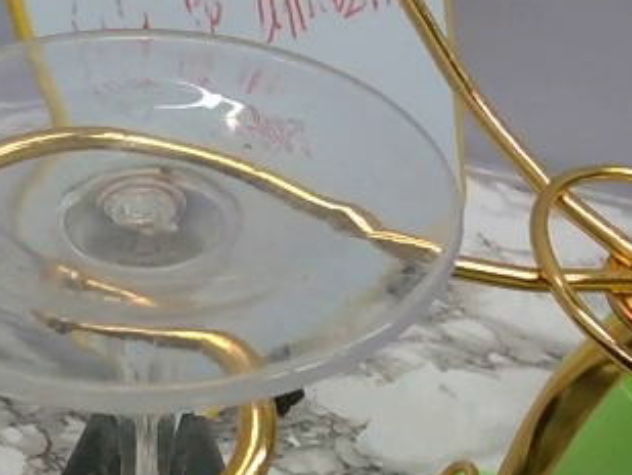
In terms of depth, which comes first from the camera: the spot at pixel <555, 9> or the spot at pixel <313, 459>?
the spot at pixel <313, 459>
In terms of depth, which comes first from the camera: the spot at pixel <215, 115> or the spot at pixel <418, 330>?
the spot at pixel <215, 115>
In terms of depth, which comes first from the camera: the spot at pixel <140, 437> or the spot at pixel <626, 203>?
the spot at pixel <140, 437>
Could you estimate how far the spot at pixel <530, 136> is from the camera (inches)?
29.7 inches
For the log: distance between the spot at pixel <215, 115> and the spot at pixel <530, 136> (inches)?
25.2 inches
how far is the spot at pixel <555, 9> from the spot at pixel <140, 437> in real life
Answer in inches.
24.4 inches
